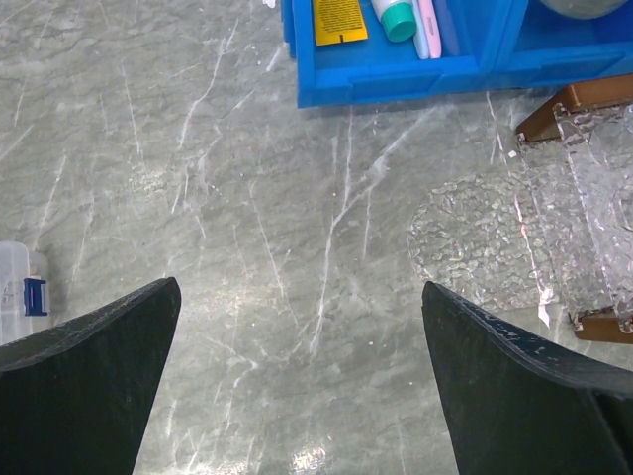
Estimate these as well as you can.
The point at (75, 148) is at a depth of 356 millimeters.
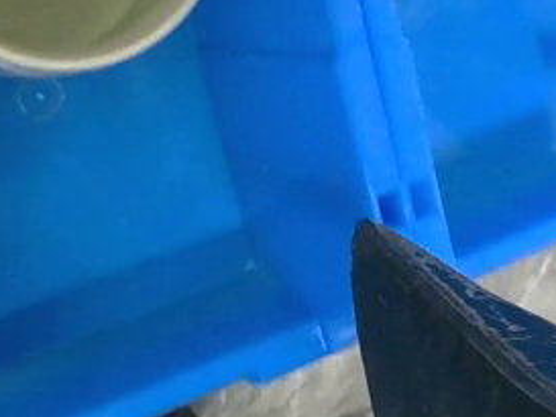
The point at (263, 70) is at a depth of 285 millimeters.
